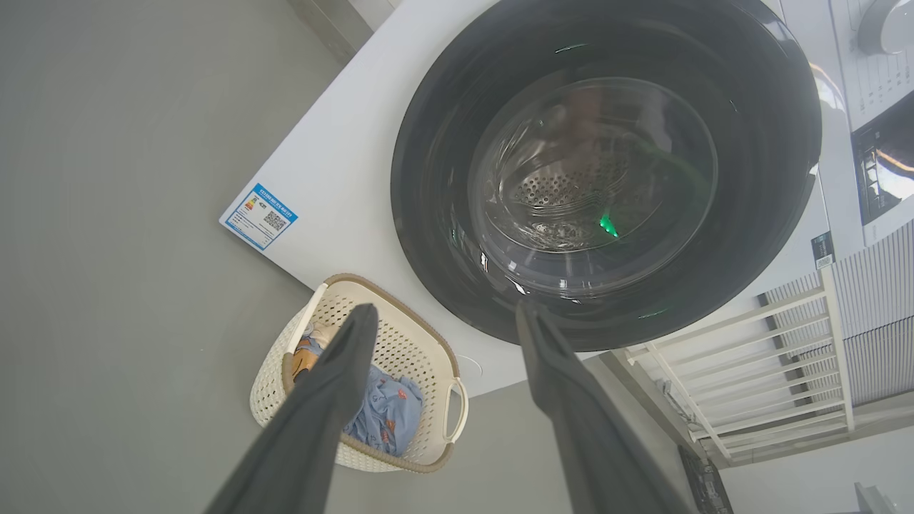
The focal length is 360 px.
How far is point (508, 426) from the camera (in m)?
0.881
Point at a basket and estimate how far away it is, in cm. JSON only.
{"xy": [414, 354], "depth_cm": 63.0}
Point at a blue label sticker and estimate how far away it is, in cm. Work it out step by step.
Position in the image: (261, 216)
Opposite edges: (241, 202), (278, 234)
Apparent size = sqrt((278 - 241)^2 + (234 - 202)^2) = 49 px
True size ≈ 6.6 cm
Depth = focal length * true size / apparent size = 360 * 6.6 / 49 = 48.5 cm
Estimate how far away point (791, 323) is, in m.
1.456
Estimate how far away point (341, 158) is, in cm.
43.4
